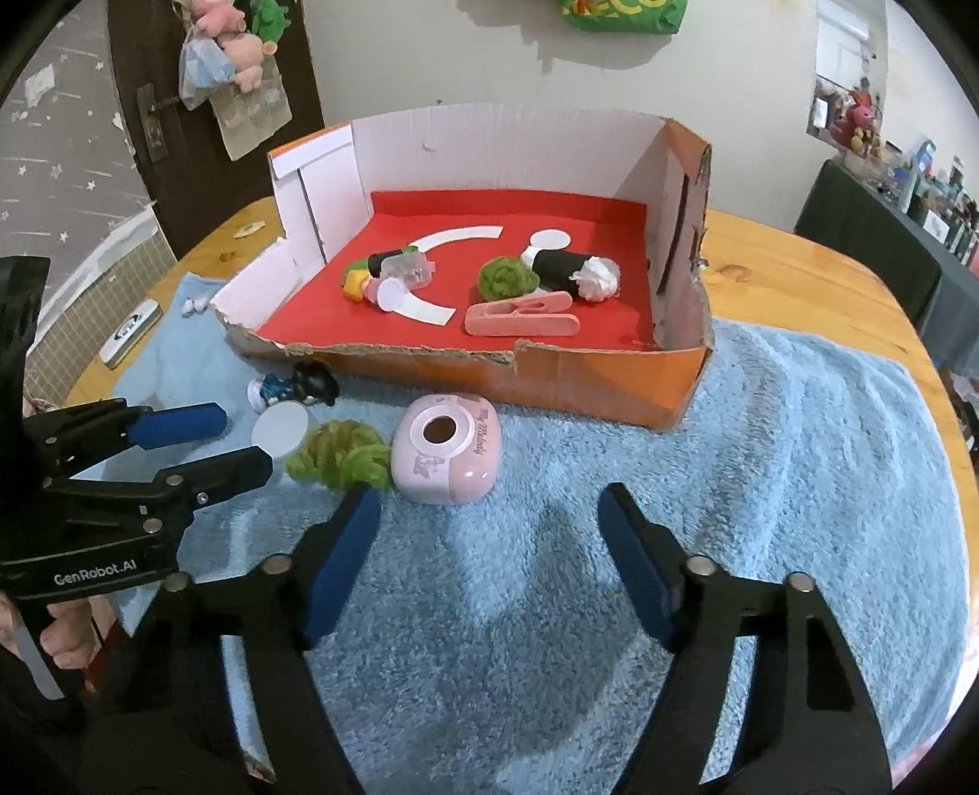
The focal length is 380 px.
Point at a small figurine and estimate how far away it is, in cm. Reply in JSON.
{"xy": [297, 386], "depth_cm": 18.1}
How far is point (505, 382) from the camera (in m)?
0.156
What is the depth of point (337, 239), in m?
0.298
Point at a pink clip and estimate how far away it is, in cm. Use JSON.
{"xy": [521, 321], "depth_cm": 19.6}
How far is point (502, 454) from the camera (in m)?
0.166
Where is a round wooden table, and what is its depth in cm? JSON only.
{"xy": [796, 276], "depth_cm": 25.6}
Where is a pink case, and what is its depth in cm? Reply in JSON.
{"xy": [447, 456], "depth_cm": 14.1}
